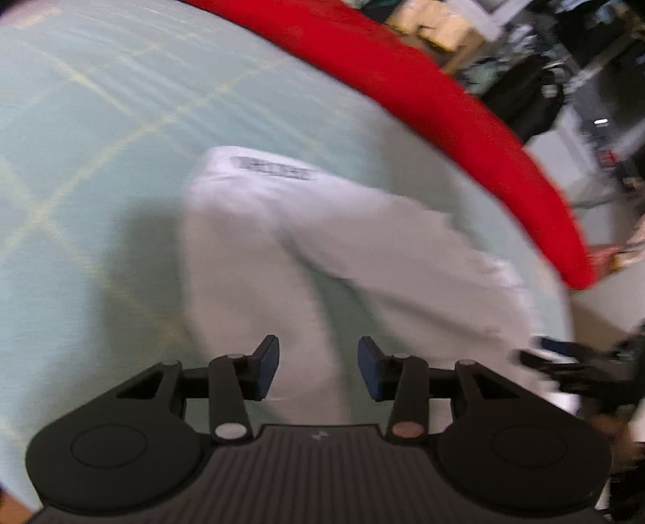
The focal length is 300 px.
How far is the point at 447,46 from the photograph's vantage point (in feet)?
3.716

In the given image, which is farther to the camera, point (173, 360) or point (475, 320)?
point (475, 320)

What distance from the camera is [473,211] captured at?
1.910ft

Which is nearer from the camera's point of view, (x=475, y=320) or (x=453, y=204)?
(x=475, y=320)

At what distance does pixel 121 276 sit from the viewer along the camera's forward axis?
0.624 ft

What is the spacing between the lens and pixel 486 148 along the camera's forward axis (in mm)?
584

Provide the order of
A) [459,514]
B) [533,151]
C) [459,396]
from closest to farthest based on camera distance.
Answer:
[459,514] < [459,396] < [533,151]

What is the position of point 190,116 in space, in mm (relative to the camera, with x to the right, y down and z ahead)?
(-158, -183, 291)

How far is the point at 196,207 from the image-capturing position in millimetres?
251

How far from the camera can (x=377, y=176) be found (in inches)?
17.07

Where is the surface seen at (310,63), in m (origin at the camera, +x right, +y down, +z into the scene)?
(-0.031, -0.421, 0.499)

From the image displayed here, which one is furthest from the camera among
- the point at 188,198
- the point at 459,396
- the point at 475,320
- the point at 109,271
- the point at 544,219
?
the point at 544,219

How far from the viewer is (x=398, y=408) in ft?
0.223

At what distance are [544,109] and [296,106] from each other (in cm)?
135.4

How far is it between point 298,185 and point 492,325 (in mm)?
375

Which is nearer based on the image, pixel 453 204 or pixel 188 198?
pixel 188 198

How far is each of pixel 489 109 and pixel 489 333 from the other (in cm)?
132.7

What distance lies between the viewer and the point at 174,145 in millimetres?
263

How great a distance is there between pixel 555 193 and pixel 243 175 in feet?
3.189

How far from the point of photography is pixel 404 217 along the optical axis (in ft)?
1.378

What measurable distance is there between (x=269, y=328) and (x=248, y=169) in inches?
6.84

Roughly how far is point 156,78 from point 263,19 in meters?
0.302

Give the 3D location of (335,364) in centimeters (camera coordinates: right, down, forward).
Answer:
(0.9, 8.2, 26.1)
